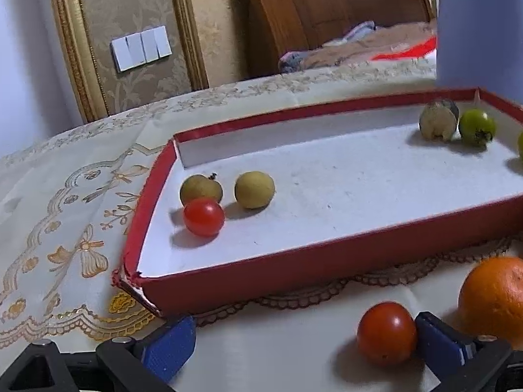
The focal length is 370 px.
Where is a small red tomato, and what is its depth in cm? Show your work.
Location: (203, 216)
Edges: (183, 217), (224, 217)
Apparent size = 224 - 183 = 41 px
Actual size: about 2.6 cm
Depth = focal length * actual size / apparent size = 370 * 2.6 / 41 = 23.5 cm
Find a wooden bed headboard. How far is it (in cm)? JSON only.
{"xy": [303, 1], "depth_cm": 120.7}
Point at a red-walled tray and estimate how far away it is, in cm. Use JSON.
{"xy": [366, 196], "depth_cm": 25.0}
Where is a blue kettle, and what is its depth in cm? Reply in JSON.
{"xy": [491, 39], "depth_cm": 36.2}
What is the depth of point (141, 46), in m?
0.818
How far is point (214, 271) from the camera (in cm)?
15.9
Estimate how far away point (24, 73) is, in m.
0.648
